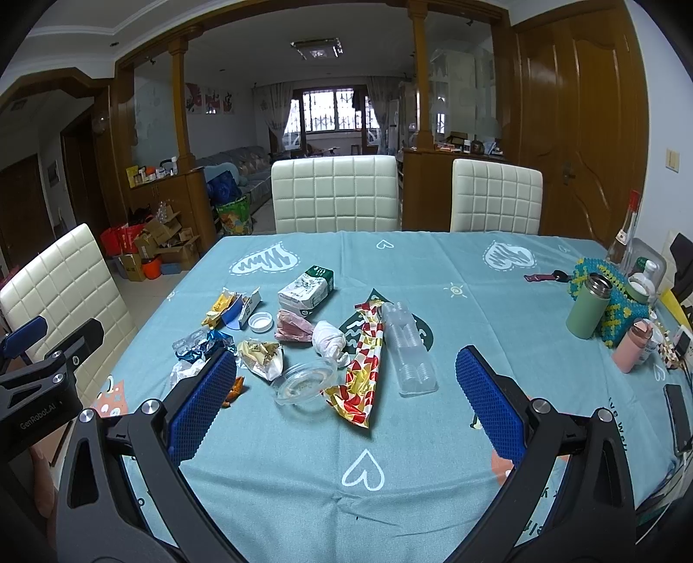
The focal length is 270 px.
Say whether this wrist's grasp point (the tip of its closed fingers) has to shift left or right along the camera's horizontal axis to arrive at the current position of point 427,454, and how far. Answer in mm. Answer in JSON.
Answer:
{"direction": "right", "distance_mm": 86}

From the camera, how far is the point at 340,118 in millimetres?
5010

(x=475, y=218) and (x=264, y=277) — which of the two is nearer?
(x=264, y=277)

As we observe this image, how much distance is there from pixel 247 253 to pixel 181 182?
1.951 m

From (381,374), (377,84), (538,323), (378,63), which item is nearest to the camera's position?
(381,374)

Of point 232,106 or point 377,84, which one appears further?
point 377,84

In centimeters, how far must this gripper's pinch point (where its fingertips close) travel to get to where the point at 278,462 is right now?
20.3

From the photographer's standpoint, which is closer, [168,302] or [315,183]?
[168,302]

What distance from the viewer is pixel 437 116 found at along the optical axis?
211.3cm

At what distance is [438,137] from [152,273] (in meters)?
3.010

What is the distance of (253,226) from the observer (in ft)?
9.761

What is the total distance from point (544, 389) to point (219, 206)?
288.0 centimetres

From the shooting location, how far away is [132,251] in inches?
76.20

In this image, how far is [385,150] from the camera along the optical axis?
5.200 m

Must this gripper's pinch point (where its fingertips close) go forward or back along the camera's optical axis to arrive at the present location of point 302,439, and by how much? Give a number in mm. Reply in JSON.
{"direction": "forward", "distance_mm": 127}

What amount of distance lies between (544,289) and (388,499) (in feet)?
1.694

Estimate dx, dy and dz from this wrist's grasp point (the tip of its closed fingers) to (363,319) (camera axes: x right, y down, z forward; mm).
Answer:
(28, 31, 299)

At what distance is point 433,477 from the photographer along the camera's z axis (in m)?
0.207

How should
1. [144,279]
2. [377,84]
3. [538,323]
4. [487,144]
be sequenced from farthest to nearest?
1. [377,84]
2. [144,279]
3. [487,144]
4. [538,323]

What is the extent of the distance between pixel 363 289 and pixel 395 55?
4.756 meters

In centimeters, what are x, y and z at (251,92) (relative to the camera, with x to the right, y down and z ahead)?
(-206.6, -407.8, 457.3)

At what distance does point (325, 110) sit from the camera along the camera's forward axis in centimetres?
492.7

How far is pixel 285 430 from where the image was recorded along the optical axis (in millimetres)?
266

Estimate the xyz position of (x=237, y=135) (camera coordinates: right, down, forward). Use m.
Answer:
(-2.096, -2.742, 4.327)

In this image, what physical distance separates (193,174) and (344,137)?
13.225ft

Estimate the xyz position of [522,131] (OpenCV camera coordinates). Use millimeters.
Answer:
(1368, -1140, 1504)

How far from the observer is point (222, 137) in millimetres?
3817
